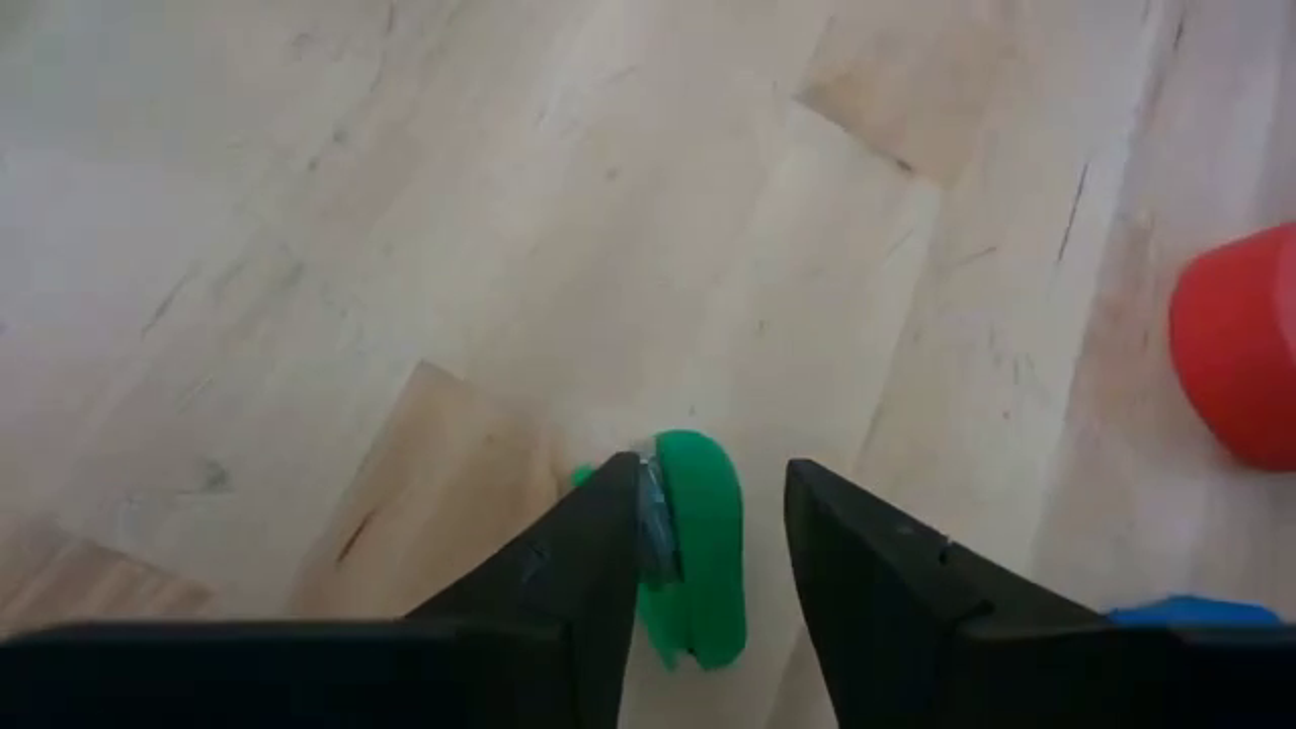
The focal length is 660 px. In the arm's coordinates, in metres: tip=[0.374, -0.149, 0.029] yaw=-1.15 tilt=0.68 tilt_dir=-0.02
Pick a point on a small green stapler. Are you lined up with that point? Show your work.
Small green stapler: at (695, 545)
Where the gripper would land, going straight down: (711, 485)
Gap right in the picture ~ -0.002 m
Gap up in the picture ~ -0.010 m
Picture right, in the arm's axes = (cos(yaw), sin(yaw)) = (cos(-1.15), sin(-1.15)) = (0.408, -0.913)
Picture up, in the arm's axes = (-sin(yaw), cos(yaw)) = (0.913, 0.408)
Move = gap right * picture right + gap up * picture up = -0.002 * (0.408, -0.913) + (-0.010) * (0.913, 0.408) = (-0.010, -0.002) m
Target = tip + move = (0.374, -0.149) + (-0.010, -0.002) = (0.364, -0.151) m
Length of the move = sqrt((-0.010)**2 + (-0.002)**2) = 0.010 m
Lined up (within 0.02 m)? 0.010 < 0.02, so yes
